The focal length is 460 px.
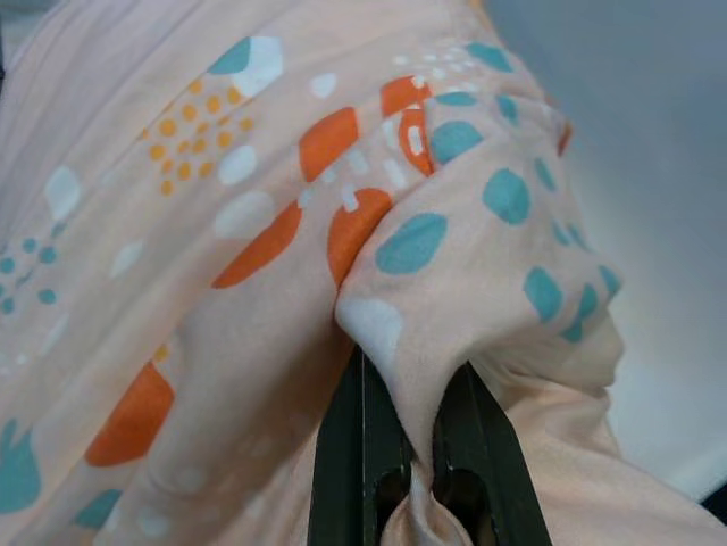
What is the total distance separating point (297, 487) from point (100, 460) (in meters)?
0.047

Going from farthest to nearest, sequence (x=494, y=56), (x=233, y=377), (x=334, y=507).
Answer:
(x=494, y=56), (x=233, y=377), (x=334, y=507)

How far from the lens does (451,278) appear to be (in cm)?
7.7

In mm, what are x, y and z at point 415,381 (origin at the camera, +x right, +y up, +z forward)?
(8, -17, 71)

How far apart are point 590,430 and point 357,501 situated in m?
0.083

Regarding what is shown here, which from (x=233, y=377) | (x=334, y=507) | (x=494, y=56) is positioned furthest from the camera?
(x=494, y=56)

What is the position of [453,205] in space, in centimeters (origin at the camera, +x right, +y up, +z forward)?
(1.6, 1.2, 8.5)

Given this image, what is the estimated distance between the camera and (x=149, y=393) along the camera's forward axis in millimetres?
103

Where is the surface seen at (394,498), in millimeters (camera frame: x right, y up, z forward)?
(4, -34, 69)

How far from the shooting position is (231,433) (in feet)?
0.315

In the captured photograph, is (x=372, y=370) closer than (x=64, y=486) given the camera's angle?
Yes

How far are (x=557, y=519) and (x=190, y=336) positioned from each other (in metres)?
0.089

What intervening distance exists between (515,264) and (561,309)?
16 millimetres

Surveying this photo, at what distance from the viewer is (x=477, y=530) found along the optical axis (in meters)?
0.067

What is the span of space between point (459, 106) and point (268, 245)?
0.055 m

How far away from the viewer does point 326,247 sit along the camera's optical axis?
0.297 feet

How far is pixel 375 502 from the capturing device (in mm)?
65

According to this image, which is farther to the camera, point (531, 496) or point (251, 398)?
point (251, 398)

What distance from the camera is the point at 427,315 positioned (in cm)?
7.3

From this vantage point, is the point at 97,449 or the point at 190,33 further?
the point at 190,33

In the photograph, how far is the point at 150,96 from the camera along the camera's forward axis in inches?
6.27

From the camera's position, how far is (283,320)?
88 millimetres

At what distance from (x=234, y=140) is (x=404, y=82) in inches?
1.98
